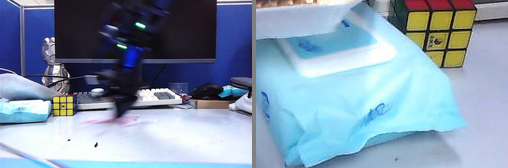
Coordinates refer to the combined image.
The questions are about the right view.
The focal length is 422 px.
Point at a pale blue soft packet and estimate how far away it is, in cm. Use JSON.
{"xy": [358, 99], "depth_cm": 24.8}
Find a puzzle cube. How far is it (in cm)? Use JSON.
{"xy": [434, 20], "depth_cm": 32.9}
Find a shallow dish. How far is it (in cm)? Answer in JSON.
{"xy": [265, 5], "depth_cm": 20.9}
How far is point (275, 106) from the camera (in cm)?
25.2
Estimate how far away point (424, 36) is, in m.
0.337
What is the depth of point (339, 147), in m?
0.242
